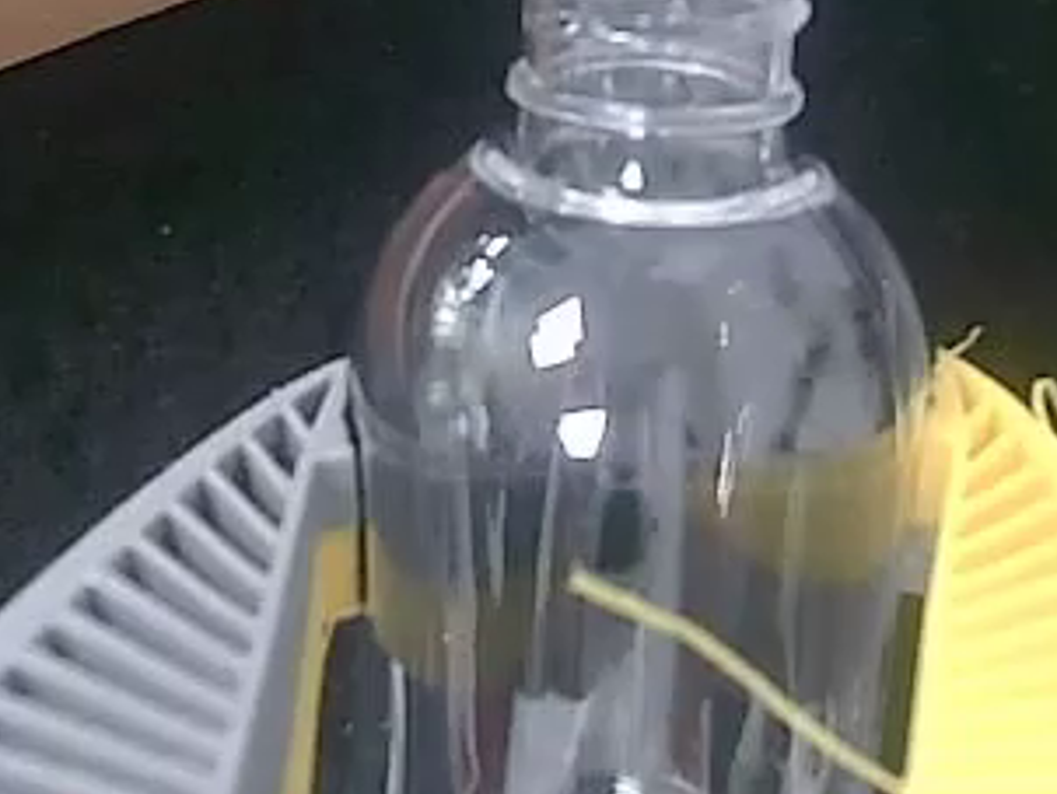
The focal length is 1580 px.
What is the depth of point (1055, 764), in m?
0.090
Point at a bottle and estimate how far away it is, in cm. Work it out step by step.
Position in the image: (638, 358)
Endpoints: (363, 471), (909, 480)
Size in the image = sqrt((909 - 363)^2 + (480 - 471)^2) = 546 px
Actual size: about 4.0 cm
Depth = focal length * actual size / size in the image = 1580 * 4.0 / 546 = 11.6 cm
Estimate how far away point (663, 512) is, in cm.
10.8
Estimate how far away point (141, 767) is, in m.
0.088
